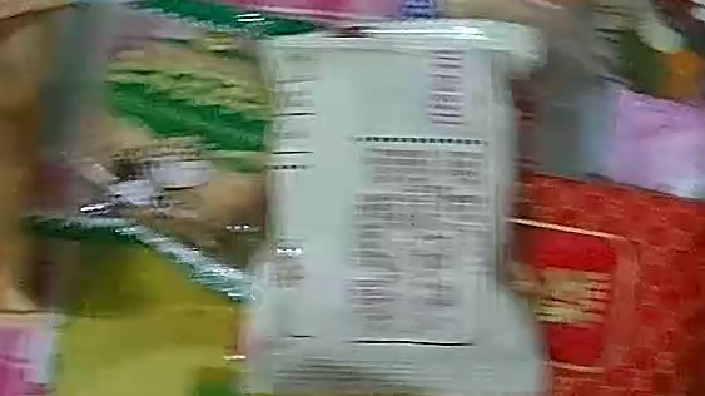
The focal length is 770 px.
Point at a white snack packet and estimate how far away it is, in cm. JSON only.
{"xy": [381, 292], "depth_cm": 15.6}
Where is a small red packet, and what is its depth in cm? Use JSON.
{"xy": [639, 281], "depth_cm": 15.5}
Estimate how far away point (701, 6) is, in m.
0.214
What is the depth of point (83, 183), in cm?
18.5
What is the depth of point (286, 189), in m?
0.164
